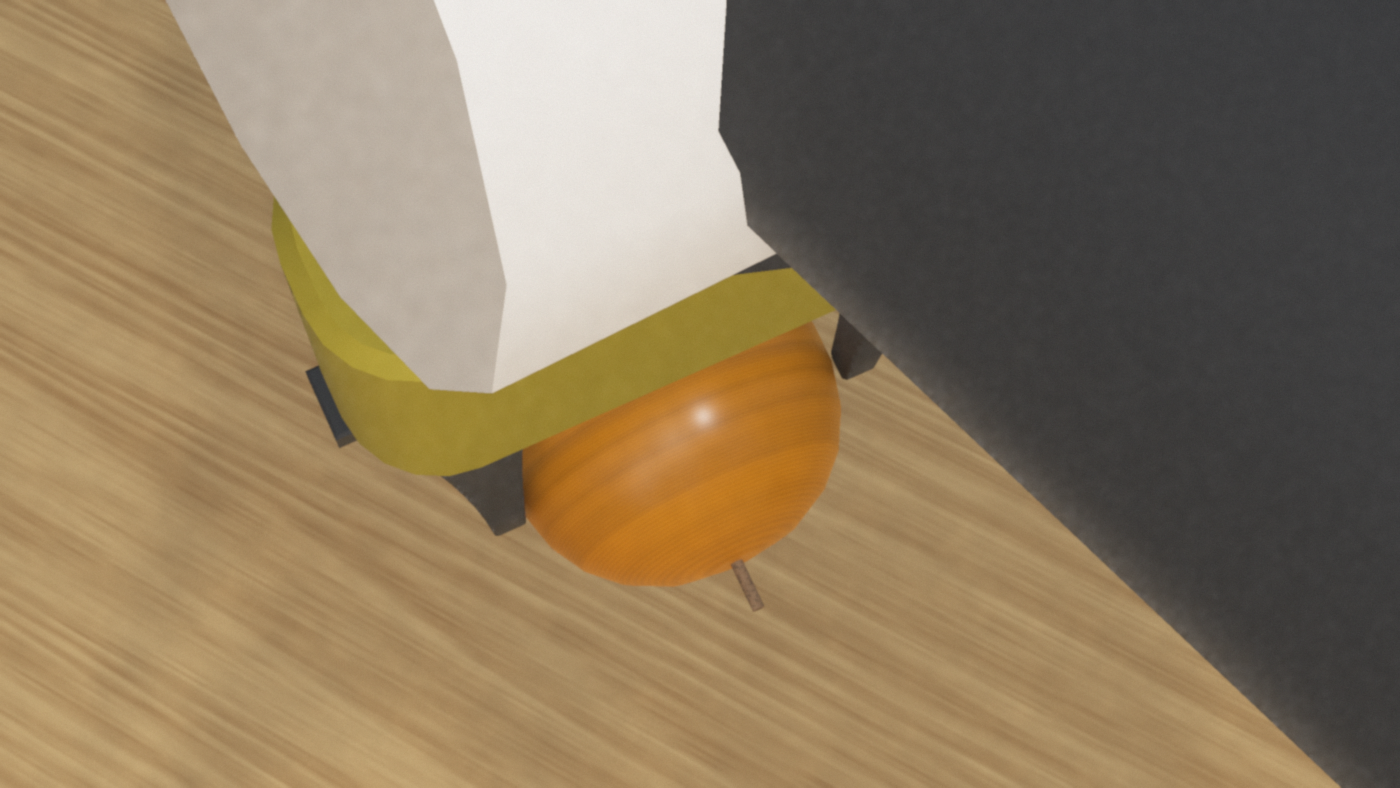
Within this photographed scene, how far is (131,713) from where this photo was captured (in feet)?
2.28

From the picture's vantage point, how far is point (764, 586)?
2.344 feet

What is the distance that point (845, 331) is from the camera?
52.9 centimetres

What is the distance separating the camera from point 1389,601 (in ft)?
0.58

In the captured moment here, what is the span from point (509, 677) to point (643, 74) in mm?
498

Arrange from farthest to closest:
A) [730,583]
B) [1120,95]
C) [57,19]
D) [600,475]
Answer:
[57,19] > [730,583] > [600,475] > [1120,95]

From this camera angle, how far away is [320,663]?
70.2 cm

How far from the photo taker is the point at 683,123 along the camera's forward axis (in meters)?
0.22

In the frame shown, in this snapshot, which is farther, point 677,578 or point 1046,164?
point 677,578

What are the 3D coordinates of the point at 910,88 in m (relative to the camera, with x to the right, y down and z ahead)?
(0.015, -0.021, 0.198)

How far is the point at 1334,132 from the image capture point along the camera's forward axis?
175mm

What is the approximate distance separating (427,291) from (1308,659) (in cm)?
9.1

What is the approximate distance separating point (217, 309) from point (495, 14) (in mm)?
571

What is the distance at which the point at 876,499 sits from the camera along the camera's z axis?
28.69 inches

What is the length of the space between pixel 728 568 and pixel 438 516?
0.19 meters

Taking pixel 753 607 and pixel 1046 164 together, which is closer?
pixel 1046 164

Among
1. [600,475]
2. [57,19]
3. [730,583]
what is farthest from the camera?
[57,19]

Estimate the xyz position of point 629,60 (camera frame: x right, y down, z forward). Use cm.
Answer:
(-0.5, -2.5, 21.1)

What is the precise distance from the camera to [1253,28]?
18.0 cm

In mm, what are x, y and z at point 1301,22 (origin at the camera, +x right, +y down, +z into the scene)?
(38, -24, 178)

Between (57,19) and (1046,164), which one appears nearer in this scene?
(1046,164)

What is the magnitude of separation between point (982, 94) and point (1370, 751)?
0.05m
